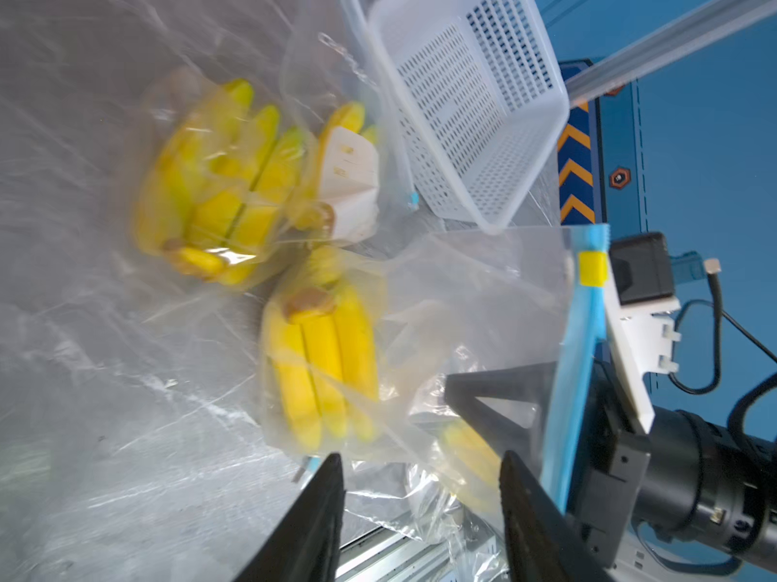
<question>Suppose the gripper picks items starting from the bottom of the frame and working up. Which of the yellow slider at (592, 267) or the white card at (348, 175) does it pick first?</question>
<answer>the yellow slider</answer>
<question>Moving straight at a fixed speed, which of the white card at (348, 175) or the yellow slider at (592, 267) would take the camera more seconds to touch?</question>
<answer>the white card</answer>
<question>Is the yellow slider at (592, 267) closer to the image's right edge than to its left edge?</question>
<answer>yes</answer>
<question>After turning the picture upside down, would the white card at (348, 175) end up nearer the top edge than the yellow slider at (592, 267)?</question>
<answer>no</answer>
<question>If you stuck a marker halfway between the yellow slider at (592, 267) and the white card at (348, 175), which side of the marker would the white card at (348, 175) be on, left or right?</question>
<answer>left</answer>
